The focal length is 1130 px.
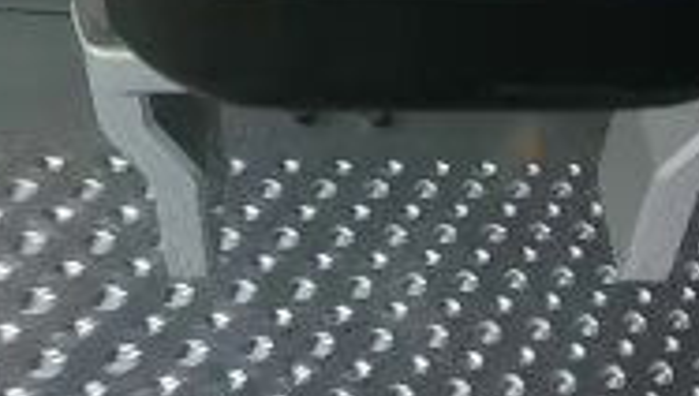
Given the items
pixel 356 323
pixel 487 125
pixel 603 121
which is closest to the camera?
pixel 356 323

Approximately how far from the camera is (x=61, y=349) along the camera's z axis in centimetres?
30.3

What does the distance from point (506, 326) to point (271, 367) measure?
0.280 ft

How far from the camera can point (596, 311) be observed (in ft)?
1.270

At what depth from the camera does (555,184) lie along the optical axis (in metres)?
0.425

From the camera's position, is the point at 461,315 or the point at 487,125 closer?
the point at 461,315

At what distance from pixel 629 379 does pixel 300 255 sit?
0.377ft

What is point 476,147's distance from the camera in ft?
1.385

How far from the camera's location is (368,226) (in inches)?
14.76

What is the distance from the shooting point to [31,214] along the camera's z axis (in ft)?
1.080

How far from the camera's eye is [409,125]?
0.417 meters

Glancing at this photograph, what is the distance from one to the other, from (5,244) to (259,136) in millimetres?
99

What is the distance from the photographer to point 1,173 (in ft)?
1.100

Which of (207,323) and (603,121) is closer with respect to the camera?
(207,323)

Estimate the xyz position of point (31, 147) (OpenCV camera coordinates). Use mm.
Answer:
(-97, -15, 346)

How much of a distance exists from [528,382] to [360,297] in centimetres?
5.9

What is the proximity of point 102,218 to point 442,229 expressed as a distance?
118mm

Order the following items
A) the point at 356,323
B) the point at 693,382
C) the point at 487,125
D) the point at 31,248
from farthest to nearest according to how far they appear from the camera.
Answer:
1. the point at 487,125
2. the point at 693,382
3. the point at 356,323
4. the point at 31,248

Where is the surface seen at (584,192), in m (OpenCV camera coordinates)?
(0.089, -0.002, 0.428)

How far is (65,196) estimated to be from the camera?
0.338 metres

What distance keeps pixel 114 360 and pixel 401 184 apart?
0.129 meters

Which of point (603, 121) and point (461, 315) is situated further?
point (603, 121)

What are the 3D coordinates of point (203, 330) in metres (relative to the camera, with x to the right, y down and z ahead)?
(-0.042, 0.038, 0.324)
